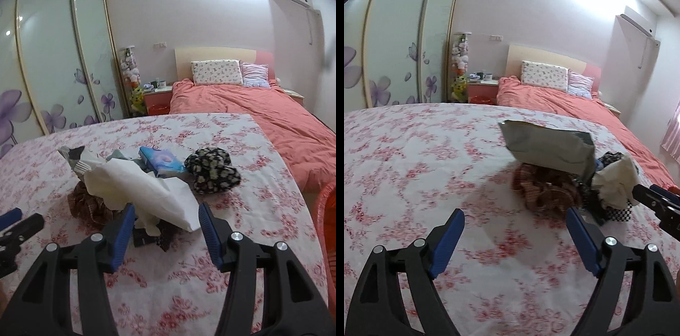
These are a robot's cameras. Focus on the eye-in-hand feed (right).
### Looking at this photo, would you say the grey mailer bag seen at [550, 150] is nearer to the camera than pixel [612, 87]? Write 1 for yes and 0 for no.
1

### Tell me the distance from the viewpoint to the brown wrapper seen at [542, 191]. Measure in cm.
18.4 centimetres

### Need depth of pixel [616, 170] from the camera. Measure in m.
0.149 metres

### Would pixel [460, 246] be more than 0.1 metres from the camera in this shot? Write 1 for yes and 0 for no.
1

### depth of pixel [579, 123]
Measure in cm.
45.3 centimetres

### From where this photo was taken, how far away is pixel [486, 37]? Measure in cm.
166.9 centimetres

